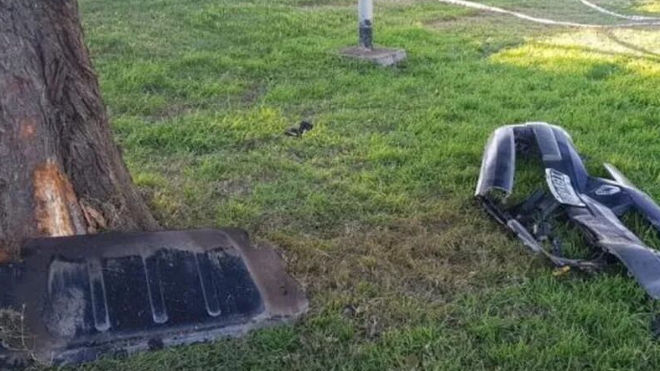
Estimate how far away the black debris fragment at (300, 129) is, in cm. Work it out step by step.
Opposite edges: (287, 136), (311, 121)
True size ≈ 21.9 cm
Size in the image = √((311 − 287)² + (136 − 121)²) = 28 px
Focal length ≈ 690 px
Depth = focal length × true size / size in the image = 690 × 21.9 / 28 = 539.7 cm
